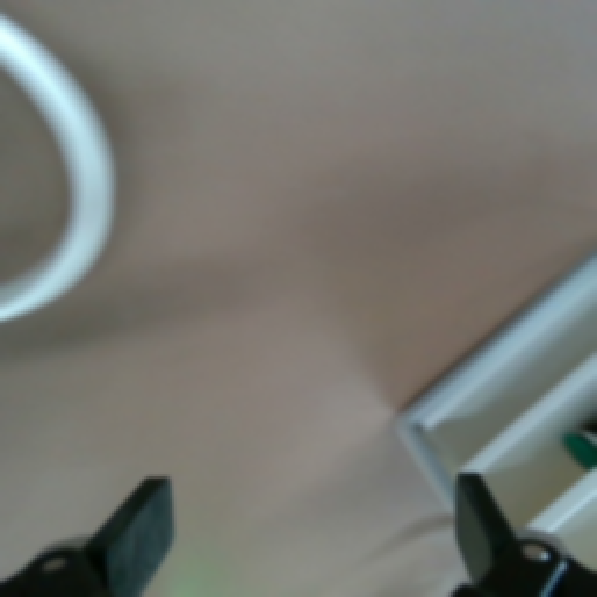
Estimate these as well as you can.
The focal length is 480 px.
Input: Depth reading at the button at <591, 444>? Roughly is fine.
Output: In this image, the depth of the button at <591, 444> is roughly 0.40 m.
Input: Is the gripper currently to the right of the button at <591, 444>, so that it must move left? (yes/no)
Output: No.
